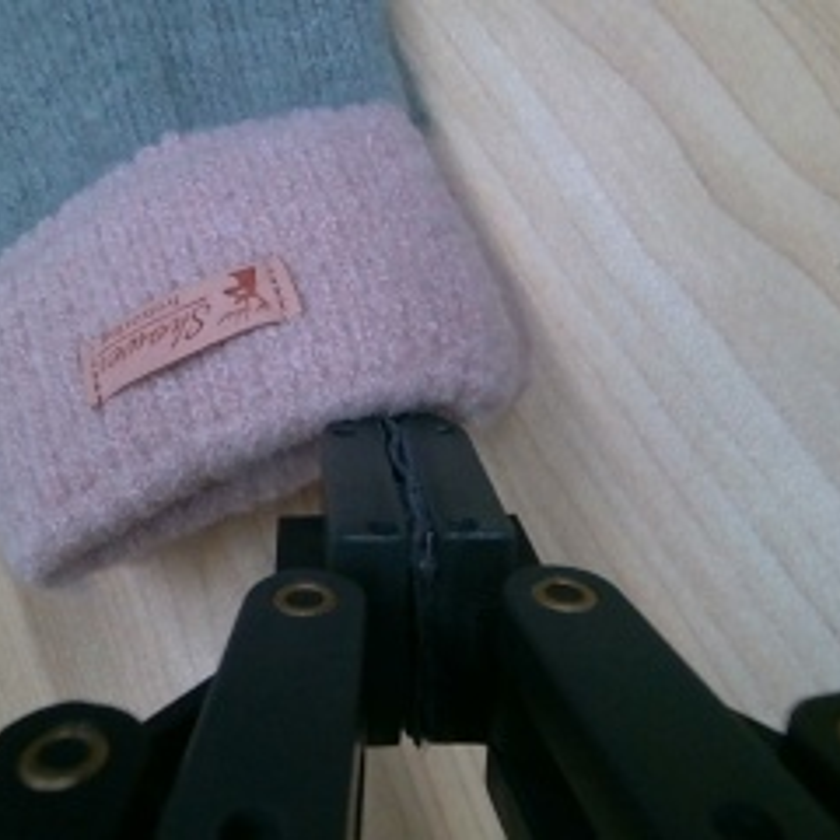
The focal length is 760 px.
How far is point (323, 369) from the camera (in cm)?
9.7
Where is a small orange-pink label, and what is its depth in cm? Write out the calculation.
Location: (190, 330)
Endpoints: (84, 373), (288, 280)
Size in the image = sqrt((288 - 84)^2 + (373 - 280)^2) = 224 px
Real size: about 3.5 cm
Distance from the camera = focal length * real size / size in the image = 760 * 3.5 / 224 = 11.9 cm
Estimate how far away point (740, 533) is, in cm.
12.3
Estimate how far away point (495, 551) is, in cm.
7.4
